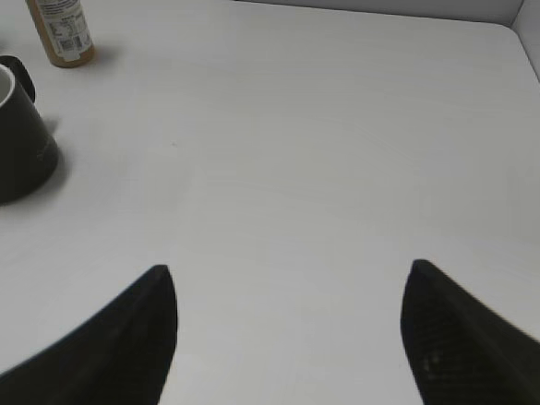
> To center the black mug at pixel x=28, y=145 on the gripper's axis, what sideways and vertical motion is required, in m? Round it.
0.21 m to the left, 0.04 m down
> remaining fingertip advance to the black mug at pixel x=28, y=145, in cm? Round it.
26 cm
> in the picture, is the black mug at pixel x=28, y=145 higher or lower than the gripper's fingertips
higher
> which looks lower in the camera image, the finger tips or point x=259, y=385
point x=259, y=385
